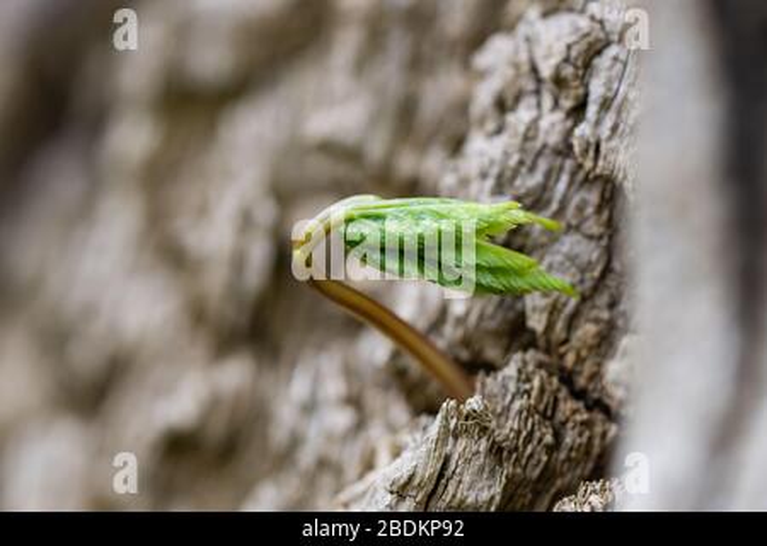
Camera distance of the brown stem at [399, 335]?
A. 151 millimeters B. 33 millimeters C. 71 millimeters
A
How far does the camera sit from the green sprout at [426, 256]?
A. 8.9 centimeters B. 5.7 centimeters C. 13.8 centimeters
C
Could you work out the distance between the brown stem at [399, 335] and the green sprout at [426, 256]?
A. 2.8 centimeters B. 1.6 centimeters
B
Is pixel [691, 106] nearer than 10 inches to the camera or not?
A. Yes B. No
A
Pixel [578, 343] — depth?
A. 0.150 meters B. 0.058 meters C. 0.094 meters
A
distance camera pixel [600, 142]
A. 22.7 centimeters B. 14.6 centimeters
B
